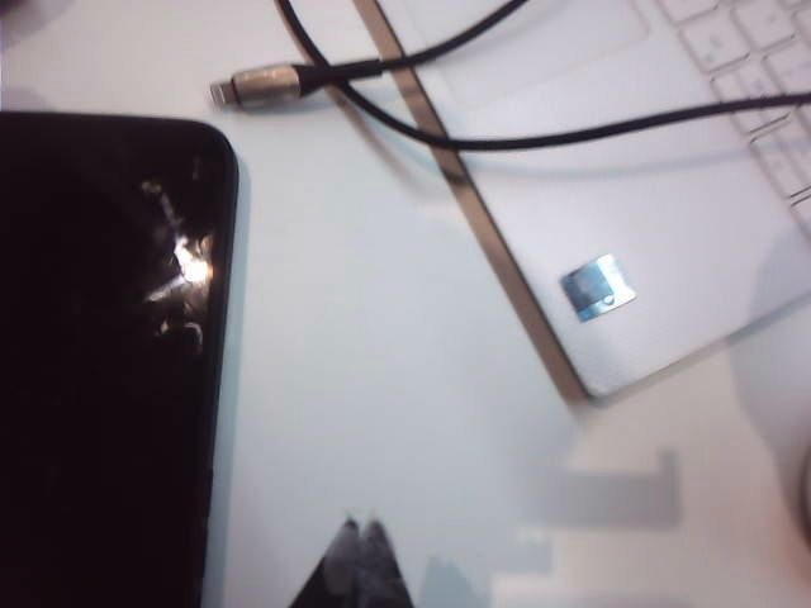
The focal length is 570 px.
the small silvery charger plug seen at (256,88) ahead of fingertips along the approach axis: 11.5 cm.
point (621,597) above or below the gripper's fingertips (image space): Below.
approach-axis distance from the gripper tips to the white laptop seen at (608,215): 9.7 cm.
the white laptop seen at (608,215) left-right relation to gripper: Right.
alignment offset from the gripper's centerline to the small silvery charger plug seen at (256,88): 3.9 cm to the left, then 4.7 cm up.
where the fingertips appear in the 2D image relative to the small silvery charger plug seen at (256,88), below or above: Below.
